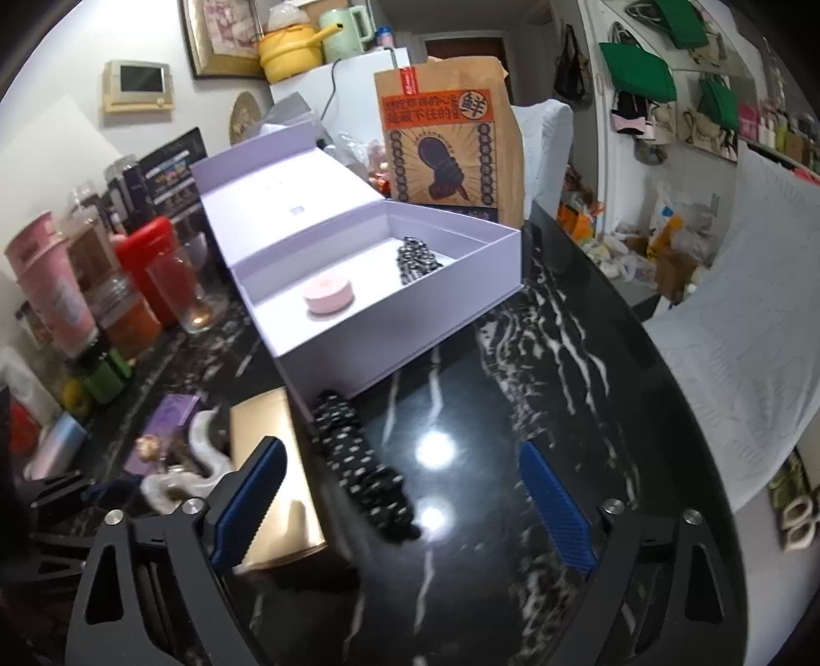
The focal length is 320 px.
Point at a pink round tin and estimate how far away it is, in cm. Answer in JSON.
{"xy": [328, 295], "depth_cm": 28.6}
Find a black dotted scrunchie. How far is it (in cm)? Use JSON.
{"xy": [359, 461], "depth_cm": 14.6}
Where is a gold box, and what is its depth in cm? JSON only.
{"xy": [294, 499], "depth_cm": 11.8}
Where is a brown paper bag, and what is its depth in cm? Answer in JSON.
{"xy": [446, 139], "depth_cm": 29.8}
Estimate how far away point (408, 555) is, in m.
0.132
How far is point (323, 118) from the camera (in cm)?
86.9
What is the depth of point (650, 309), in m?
1.063
